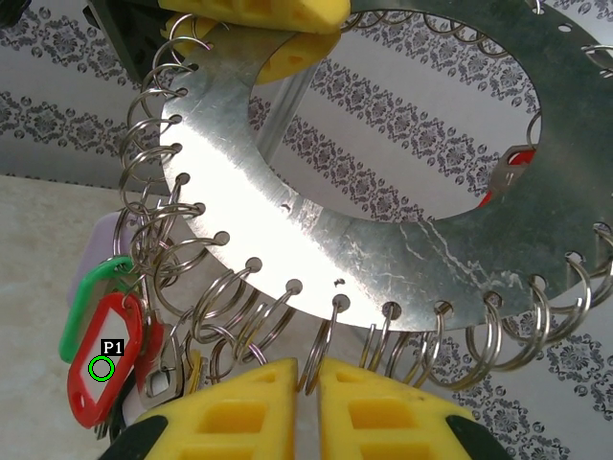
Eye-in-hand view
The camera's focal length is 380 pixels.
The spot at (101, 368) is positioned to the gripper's left.
